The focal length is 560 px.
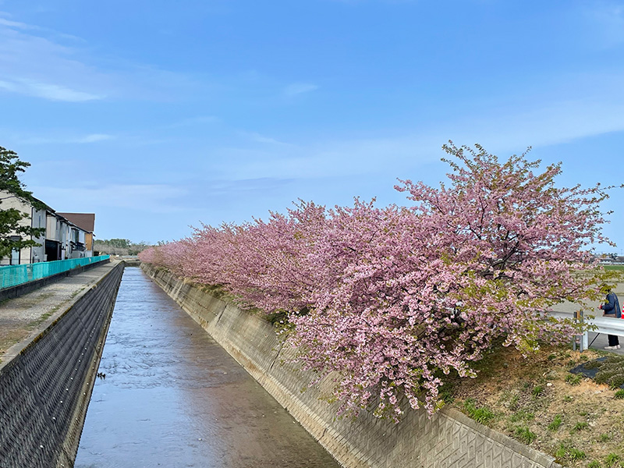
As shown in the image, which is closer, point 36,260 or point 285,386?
point 285,386

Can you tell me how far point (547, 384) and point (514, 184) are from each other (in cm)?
418

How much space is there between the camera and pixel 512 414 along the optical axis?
29.4ft

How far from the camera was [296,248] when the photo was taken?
771 inches

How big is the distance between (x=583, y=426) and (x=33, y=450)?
29.6ft

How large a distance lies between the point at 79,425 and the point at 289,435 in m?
5.80

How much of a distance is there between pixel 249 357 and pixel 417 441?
1366 centimetres

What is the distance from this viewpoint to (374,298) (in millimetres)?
10766

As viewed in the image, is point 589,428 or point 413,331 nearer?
point 589,428

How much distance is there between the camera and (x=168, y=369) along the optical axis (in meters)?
23.2

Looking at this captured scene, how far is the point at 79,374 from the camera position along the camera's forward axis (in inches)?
723

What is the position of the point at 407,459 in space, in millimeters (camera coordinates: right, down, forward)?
(1765, 4156, 10344)

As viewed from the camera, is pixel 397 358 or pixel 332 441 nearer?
pixel 397 358

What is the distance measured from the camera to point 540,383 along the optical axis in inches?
379

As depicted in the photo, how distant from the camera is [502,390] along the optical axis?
9852 millimetres

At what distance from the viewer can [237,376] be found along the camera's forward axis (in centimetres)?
2177

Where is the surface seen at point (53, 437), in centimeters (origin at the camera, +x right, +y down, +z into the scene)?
(-540, 424, 1169)

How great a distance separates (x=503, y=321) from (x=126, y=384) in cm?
1557

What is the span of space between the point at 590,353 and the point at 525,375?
136 cm

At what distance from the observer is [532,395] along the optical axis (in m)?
9.36

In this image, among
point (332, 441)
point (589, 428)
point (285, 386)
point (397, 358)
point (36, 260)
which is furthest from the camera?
point (36, 260)

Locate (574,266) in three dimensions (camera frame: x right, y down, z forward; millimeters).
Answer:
(4910, 605, 10477)

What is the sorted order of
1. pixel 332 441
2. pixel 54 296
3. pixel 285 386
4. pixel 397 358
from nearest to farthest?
pixel 397 358 → pixel 332 441 → pixel 285 386 → pixel 54 296
